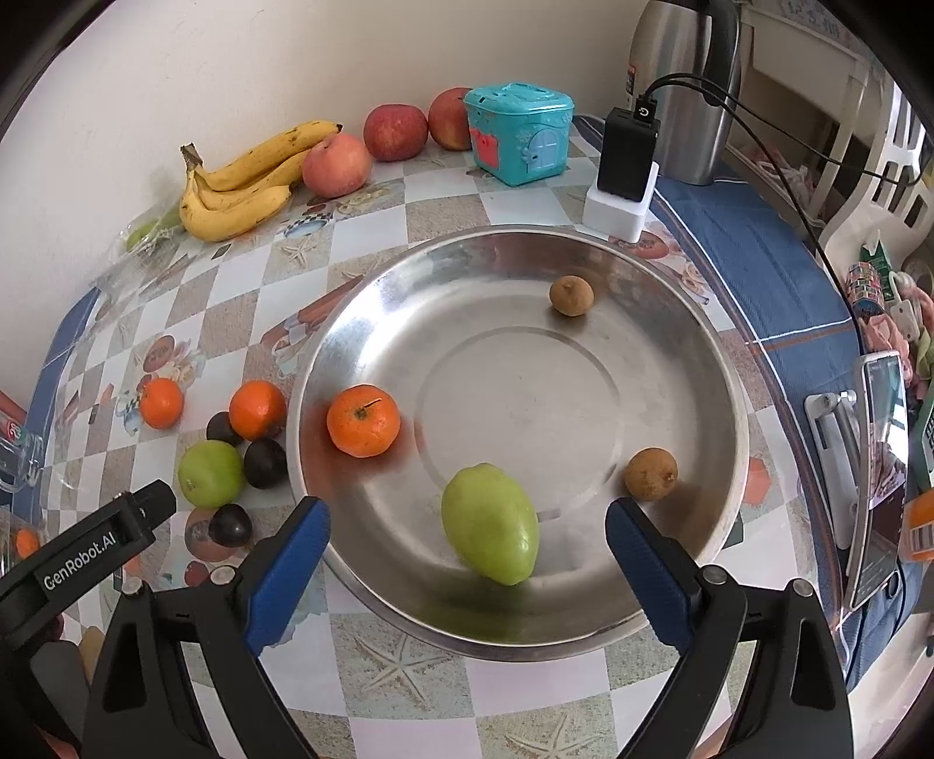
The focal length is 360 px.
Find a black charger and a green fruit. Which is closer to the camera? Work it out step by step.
Black charger: pixel (628, 152), depth ~ 18.5 cm
Green fruit: pixel (491, 526), depth ~ 13.5 cm
Depths: 13.5 < 18.5
Answer: green fruit
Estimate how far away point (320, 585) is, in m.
0.159
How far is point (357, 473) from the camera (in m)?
0.177
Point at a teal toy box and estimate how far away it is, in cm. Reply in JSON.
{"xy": [518, 132], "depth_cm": 22.9}
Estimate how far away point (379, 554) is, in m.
0.151
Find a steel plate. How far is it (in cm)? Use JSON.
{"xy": [526, 397], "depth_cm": 19.4}
